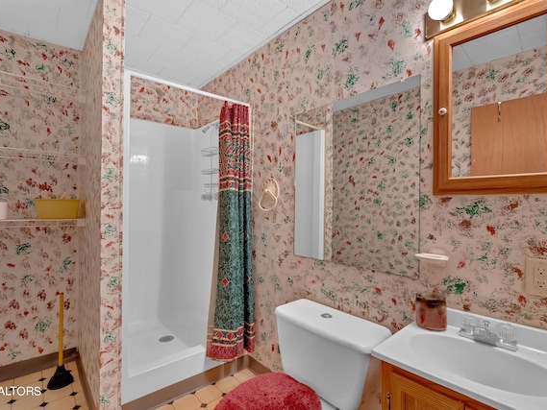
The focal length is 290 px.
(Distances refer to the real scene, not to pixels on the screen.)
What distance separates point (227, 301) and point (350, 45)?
5.46 ft

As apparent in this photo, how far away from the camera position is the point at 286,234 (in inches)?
72.6

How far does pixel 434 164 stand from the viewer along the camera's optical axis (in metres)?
1.19

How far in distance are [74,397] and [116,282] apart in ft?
3.06

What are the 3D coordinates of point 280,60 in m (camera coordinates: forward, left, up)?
(1.90, -0.04, 0.94)

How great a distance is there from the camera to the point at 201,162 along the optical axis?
2.74 m

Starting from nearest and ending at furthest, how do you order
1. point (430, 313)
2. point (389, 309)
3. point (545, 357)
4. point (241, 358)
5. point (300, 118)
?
point (545, 357), point (430, 313), point (389, 309), point (300, 118), point (241, 358)

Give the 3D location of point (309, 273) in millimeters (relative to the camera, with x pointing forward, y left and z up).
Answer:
(1708, -205, -397)

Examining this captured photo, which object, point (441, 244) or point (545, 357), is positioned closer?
point (545, 357)

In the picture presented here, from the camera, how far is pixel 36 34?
2.00 m

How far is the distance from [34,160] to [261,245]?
5.76 feet

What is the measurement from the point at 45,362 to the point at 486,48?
10.3 ft

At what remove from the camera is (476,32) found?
1.09m

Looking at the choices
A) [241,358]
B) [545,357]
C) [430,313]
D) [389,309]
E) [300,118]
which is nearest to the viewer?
[545,357]

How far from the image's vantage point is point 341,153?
61.2 inches

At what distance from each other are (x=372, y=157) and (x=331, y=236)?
47cm

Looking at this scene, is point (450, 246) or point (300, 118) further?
point (300, 118)

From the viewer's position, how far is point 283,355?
1.45 m

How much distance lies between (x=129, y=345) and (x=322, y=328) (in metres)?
1.78

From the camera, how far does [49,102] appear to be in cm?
212

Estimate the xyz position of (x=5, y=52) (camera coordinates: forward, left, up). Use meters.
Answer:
(1.96, 1.87, 1.06)

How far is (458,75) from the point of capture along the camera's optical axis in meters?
1.14

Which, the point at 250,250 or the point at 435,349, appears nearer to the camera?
the point at 435,349
